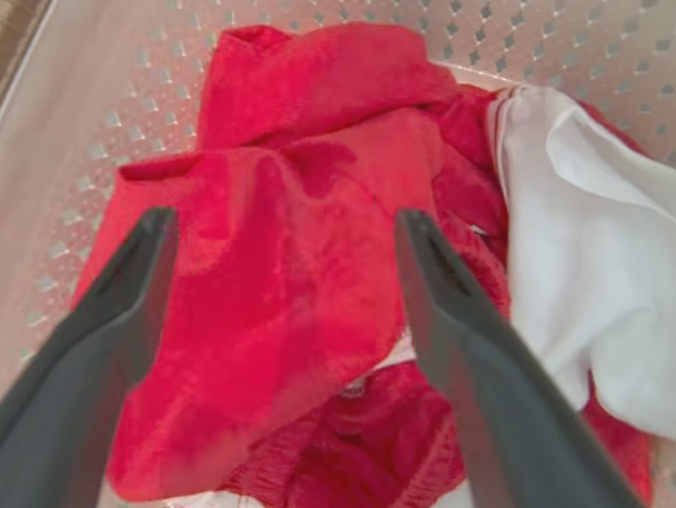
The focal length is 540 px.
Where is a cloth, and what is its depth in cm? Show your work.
Position in the image: (617, 256)
Endpoints: (599, 121), (635, 426)
Apparent size = √((635 − 599)² + (426 − 121)²) = 307 px
Real size ≈ 10.7 cm
Distance = focal length × real size ÷ apparent size = 540 × 10.7 ÷ 307 = 18.8 cm
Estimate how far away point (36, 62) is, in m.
0.152
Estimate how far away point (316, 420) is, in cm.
21.0
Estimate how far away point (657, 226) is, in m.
0.183
